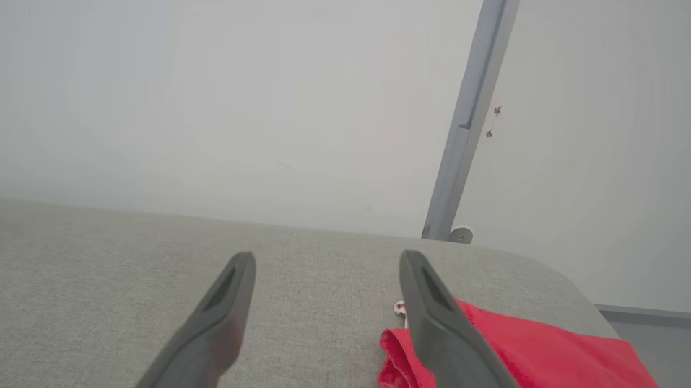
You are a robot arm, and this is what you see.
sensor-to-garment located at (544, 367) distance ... 23.3cm
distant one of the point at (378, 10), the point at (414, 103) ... The point at (414, 103)
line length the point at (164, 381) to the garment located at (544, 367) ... 24.6cm
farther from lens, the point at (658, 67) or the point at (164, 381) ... The point at (658, 67)
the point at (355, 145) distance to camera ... 54.8cm
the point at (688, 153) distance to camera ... 61.0cm
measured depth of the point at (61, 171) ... 52.1cm
